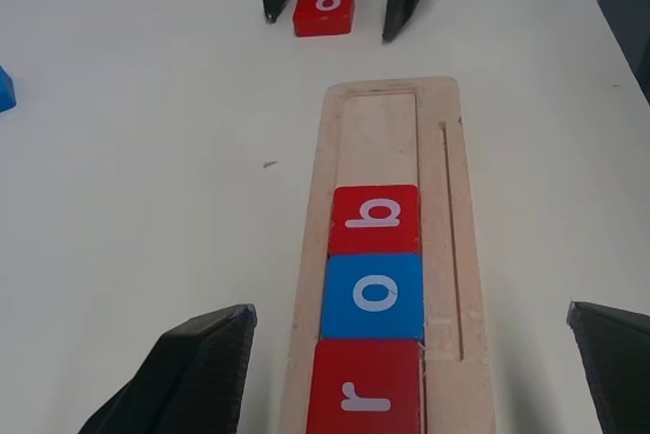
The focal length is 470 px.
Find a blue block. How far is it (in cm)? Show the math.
Position in the image: (372, 292)
Edges: (325, 296), (422, 296)
Size in pixels = 422 − 325 = 97 px
Actual size ≈ 3.1 cm
Distance from the camera = focal length × actual size / size in pixels = 470 × 3.1 / 97 = 15.0 cm
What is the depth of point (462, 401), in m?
0.130
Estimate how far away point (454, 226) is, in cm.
16.5
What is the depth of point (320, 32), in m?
0.248
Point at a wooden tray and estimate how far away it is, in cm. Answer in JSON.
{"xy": [388, 133], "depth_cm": 19.8}
